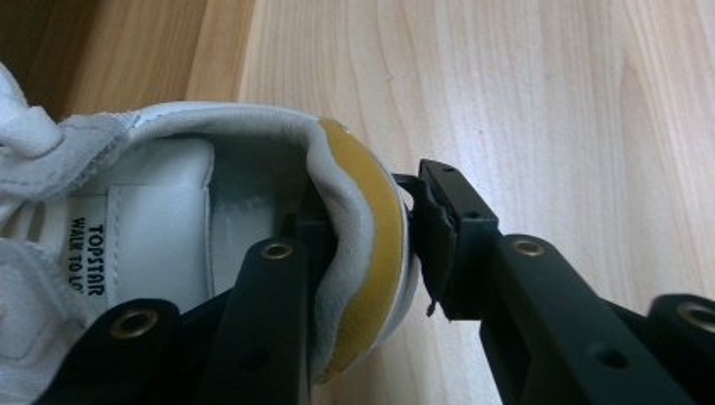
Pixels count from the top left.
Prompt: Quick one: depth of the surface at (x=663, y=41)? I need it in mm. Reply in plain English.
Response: The distance between the lens and the surface at (x=663, y=41) is 171 millimeters.

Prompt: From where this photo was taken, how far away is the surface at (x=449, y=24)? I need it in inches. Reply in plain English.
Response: Seen from the camera, the surface at (x=449, y=24) lies at a depth of 7 inches.

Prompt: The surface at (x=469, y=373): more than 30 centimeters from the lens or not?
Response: No.

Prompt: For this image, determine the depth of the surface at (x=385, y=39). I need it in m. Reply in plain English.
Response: The surface at (x=385, y=39) has a depth from the camera of 0.18 meters.

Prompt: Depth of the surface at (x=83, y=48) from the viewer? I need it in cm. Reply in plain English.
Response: The surface at (x=83, y=48) appears at a camera distance of 18 centimeters.

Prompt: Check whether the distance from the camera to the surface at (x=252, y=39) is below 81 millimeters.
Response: No.

